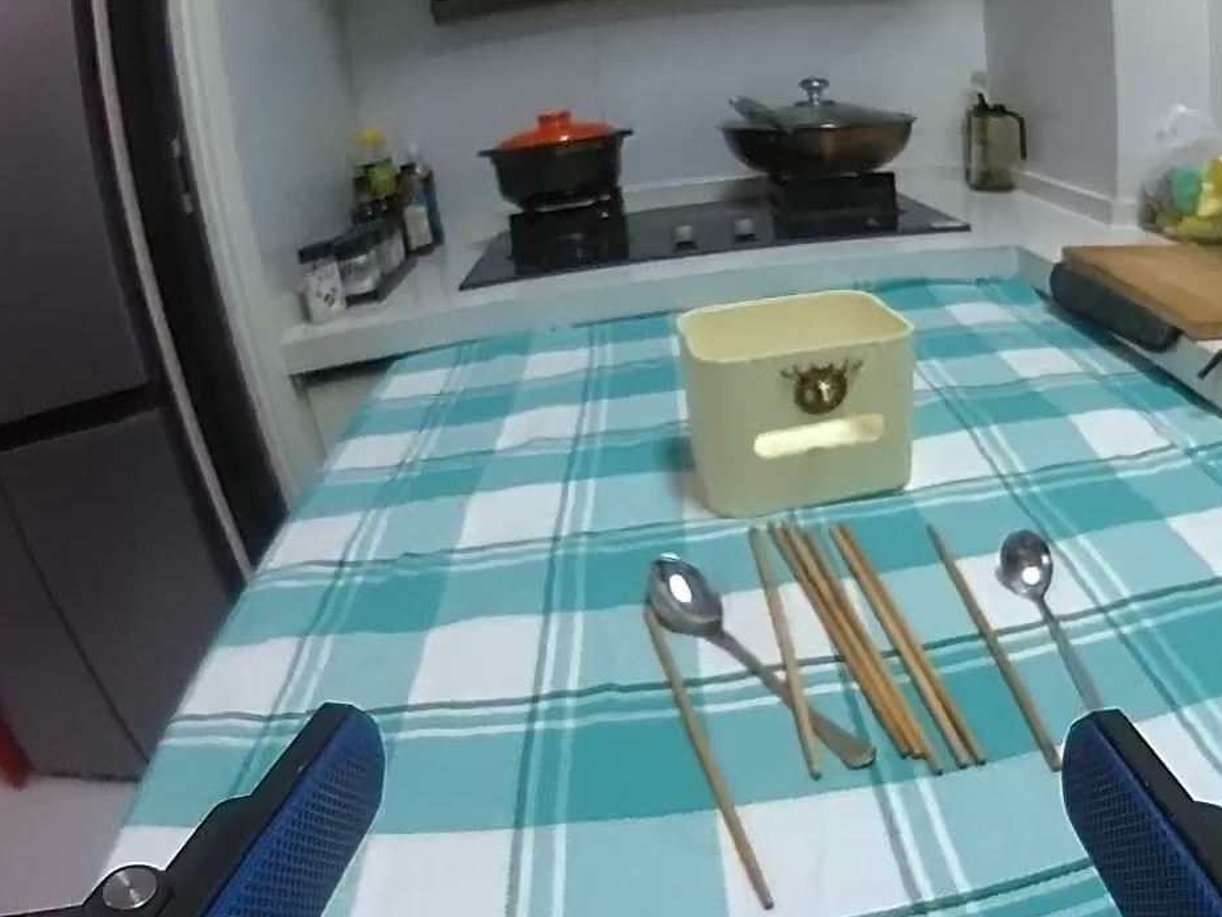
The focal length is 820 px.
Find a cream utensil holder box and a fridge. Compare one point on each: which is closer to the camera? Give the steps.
Cream utensil holder box: pixel (801, 388), depth ≈ 55.6 cm
Fridge: pixel (33, 440), depth ≈ 93.9 cm
Depths: 55.6 < 93.9
Closer to the camera: cream utensil holder box
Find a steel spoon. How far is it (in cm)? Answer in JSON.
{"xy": [684, 601], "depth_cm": 49.0}
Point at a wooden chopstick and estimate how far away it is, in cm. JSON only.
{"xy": [969, 601], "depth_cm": 48.4}
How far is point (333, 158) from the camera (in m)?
1.215
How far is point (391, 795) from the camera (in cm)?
38.4
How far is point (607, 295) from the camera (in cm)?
102.9
